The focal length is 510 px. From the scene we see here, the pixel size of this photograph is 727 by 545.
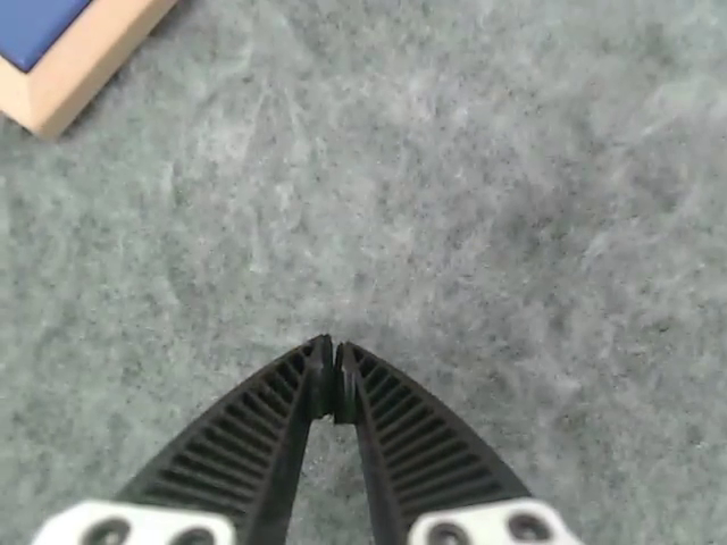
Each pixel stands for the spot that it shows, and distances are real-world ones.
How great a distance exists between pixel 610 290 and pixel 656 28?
0.083 metres

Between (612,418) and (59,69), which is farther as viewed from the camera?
(612,418)

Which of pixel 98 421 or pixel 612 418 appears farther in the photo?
pixel 612 418

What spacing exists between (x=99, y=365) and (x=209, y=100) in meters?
0.071

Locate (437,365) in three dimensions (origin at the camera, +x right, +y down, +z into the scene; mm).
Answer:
(17, 25, 140)

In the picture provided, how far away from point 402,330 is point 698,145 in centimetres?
11.1

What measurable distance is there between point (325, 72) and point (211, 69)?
29 millimetres

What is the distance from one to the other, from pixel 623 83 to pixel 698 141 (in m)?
0.031

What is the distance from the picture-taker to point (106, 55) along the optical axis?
0.407 ft

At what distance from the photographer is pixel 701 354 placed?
15.8 centimetres

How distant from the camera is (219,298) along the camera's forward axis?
5.08 inches

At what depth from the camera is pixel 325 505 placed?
0.431 ft

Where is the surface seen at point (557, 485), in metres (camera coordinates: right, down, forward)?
(0.051, 0.060, 0.145)

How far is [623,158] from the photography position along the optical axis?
15.5cm

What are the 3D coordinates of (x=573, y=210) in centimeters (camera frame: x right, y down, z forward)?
(5.8, -1.8, 15.1)

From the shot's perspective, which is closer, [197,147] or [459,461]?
[459,461]

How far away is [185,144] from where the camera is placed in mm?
129

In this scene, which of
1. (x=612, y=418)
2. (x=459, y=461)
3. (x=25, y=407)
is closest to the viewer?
(x=459, y=461)

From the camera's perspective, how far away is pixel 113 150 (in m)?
0.126

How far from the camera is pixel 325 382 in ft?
0.376

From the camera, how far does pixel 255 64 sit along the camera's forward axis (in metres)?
0.134

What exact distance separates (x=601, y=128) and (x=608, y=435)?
9.1cm

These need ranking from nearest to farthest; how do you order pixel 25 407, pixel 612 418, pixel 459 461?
pixel 459 461 < pixel 25 407 < pixel 612 418
